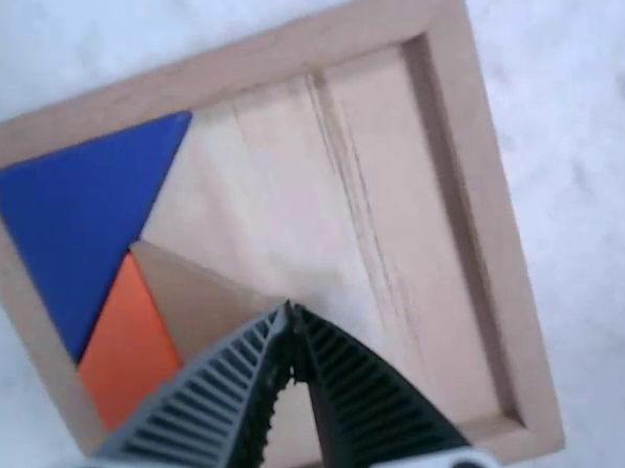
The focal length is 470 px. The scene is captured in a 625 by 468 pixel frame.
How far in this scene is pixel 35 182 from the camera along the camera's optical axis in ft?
0.364

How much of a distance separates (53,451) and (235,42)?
0.119 metres

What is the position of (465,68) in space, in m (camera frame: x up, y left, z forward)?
(0.037, -0.035, 0.107)

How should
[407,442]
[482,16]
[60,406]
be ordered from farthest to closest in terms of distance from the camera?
[60,406] → [482,16] → [407,442]

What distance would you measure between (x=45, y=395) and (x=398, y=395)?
0.095 m

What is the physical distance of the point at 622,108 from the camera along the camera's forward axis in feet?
0.358

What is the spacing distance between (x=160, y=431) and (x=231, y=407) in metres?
0.013

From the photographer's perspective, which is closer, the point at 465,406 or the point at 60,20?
the point at 60,20

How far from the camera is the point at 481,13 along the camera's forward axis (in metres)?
0.105

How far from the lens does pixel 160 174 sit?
0.110 m

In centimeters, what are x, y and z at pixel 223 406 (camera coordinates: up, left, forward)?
(-3.3, 1.7, 9.2)

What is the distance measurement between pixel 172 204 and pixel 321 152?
3.8 cm

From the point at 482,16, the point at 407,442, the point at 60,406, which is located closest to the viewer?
the point at 407,442

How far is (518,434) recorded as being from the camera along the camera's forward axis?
12.8 centimetres

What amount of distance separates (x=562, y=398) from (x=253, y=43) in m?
0.119

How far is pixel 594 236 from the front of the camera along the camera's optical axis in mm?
116

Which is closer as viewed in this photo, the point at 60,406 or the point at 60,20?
the point at 60,20

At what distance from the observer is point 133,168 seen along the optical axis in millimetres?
110

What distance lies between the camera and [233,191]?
11.3 centimetres

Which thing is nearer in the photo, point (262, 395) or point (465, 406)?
point (262, 395)

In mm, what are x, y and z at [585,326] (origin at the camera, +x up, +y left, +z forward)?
(-24, -70, 122)

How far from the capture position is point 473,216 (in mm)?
115

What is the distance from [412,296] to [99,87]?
0.291 feet
